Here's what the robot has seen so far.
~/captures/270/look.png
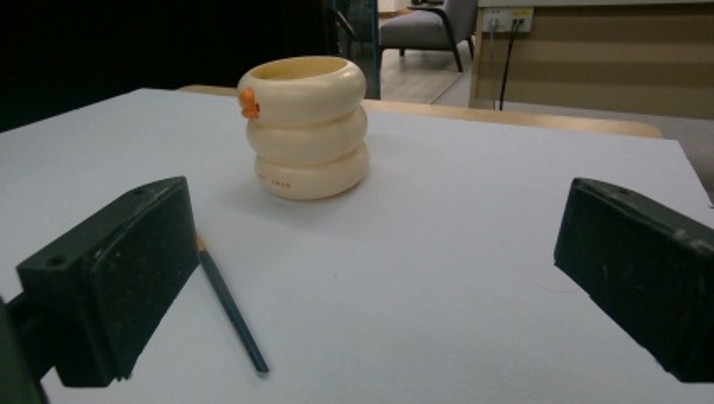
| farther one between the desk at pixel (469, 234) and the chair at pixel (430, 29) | the chair |
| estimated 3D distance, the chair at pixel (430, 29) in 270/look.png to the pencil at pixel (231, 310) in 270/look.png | 319.9 cm |
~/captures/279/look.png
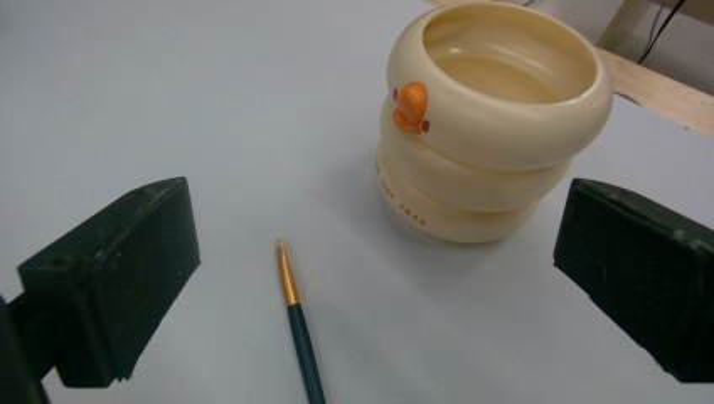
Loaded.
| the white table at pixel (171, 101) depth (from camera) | 27.3 cm |
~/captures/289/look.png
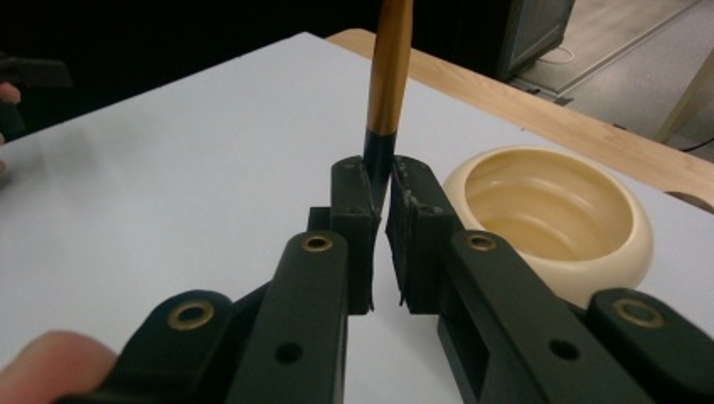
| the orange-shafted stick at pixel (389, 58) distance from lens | 8.4 cm |
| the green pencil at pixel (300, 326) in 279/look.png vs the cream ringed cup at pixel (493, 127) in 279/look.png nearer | the cream ringed cup |
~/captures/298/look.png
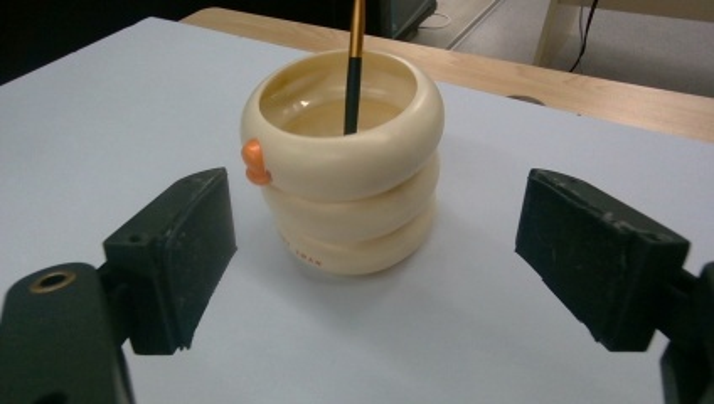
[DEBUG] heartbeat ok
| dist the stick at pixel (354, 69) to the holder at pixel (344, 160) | 5.9 cm |
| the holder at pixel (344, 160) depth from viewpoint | 15.4 cm |
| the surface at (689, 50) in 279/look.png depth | 159.0 cm |
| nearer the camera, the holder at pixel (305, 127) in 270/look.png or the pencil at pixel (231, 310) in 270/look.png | the pencil |
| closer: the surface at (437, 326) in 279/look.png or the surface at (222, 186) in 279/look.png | the surface at (437, 326) in 279/look.png |
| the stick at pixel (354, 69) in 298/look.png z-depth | 18.6 cm |
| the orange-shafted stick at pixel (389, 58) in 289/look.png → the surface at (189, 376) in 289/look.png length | 7.3 cm |
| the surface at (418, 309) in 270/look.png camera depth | 20.1 cm |
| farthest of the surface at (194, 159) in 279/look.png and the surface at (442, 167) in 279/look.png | the surface at (194, 159) in 279/look.png |
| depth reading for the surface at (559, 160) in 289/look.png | 20.7 cm |
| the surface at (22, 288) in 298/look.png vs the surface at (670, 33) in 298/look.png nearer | the surface at (22, 288) in 298/look.png |
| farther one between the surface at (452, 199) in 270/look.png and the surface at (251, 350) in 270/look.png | the surface at (452, 199) in 270/look.png |
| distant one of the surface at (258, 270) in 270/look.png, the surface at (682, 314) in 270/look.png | the surface at (258, 270) in 270/look.png |
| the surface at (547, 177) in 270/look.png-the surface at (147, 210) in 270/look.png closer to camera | the surface at (147, 210) in 270/look.png |
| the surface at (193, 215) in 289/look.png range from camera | 32.5 cm |
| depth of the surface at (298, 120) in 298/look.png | 22.0 cm |
